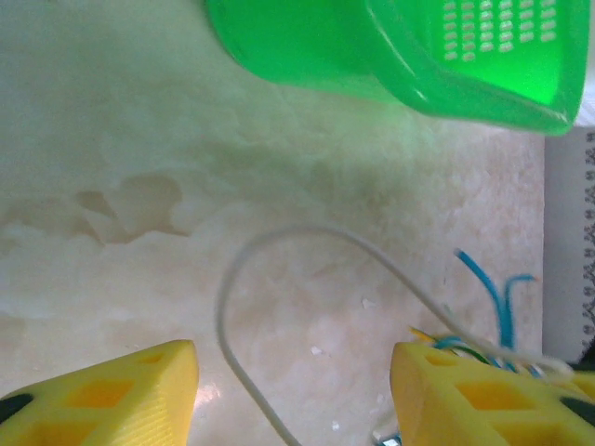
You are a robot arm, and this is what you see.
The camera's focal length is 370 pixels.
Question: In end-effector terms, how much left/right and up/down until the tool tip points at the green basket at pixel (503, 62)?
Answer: Right 14.7 centimeters and up 6.4 centimeters

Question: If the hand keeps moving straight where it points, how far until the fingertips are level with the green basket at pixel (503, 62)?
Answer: Roughly 21.2 centimeters

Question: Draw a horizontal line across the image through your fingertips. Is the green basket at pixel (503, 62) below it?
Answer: No

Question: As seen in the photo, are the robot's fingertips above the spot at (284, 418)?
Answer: Yes

